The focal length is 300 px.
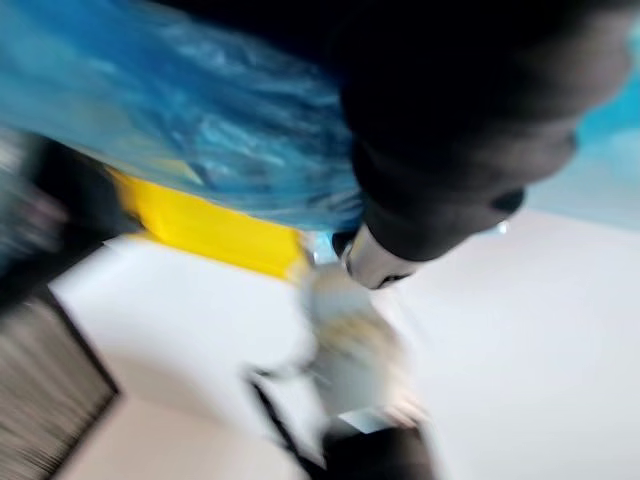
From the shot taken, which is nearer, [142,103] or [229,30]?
[229,30]

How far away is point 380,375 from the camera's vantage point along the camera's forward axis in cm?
17.8

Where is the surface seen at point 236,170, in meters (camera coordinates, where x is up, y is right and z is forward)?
(0.033, -0.040, 0.128)

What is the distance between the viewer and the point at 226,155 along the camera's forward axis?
12.3 cm

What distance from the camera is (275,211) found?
0.459ft

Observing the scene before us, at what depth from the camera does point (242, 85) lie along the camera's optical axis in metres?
0.075

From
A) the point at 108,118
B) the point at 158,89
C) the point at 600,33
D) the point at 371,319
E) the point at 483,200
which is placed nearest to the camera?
the point at 600,33

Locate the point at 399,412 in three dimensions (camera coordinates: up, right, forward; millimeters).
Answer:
(-95, 39, 176)

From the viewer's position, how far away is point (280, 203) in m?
0.136

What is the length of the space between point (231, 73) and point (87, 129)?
0.302ft

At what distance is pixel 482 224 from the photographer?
2.69 inches

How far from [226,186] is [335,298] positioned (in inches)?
3.79

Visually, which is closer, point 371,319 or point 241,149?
point 241,149

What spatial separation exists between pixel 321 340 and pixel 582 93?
17.4cm

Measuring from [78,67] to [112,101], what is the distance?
0.043ft

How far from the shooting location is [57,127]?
4.96 inches

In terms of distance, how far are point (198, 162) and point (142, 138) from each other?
0.91 inches

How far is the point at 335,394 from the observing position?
183 mm

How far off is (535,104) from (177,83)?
79 mm

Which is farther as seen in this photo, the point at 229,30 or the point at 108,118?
the point at 108,118

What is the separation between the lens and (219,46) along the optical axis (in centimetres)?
6.9

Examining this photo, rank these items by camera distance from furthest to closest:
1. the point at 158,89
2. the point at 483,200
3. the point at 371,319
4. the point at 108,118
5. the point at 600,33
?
1. the point at 371,319
2. the point at 108,118
3. the point at 158,89
4. the point at 483,200
5. the point at 600,33

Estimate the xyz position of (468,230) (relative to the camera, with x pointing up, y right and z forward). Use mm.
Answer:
(4, 32, 71)
